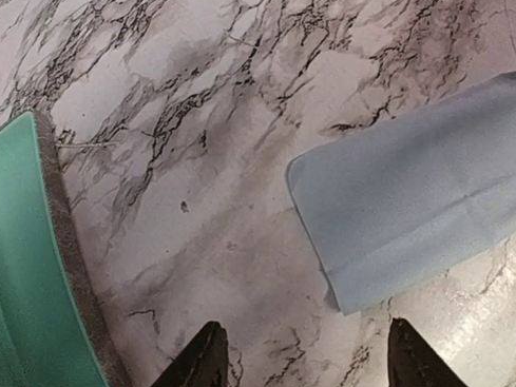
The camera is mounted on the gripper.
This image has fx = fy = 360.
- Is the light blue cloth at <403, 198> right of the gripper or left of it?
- Right.
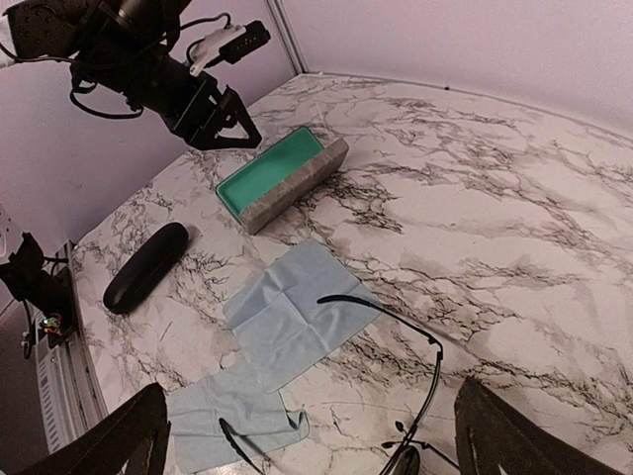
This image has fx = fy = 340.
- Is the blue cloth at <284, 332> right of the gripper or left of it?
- Left.
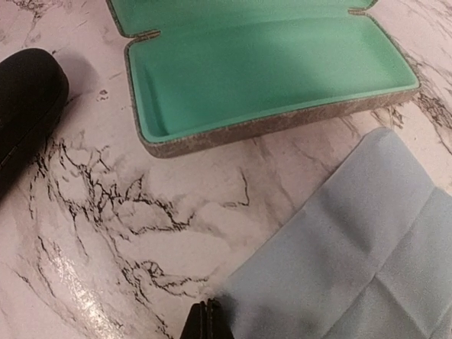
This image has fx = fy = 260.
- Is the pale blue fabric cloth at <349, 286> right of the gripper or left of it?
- Right.
